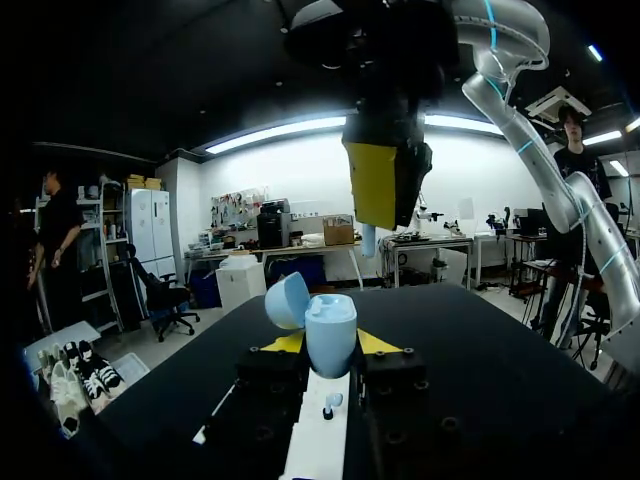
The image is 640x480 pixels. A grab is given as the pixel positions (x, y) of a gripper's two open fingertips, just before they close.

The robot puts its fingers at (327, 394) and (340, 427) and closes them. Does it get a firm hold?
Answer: No

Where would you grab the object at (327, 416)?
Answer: [[318, 410], [348, 413]]

